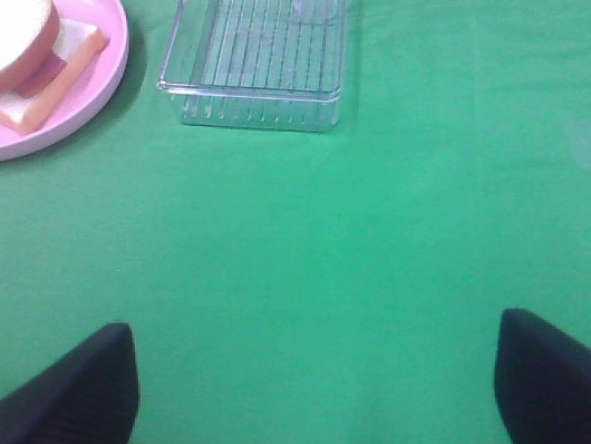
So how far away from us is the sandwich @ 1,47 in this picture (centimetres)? That's 40.6 centimetres.
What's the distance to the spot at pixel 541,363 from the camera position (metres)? Somewhere near 0.099 metres.
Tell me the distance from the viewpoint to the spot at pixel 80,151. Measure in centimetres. Its depth is about 42.5 centimetres.
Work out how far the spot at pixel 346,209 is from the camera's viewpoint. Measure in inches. Maybe 15.6 inches.
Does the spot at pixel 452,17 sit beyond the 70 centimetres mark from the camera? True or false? false
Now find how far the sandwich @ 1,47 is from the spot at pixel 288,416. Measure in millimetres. Best guess: 324 millimetres.
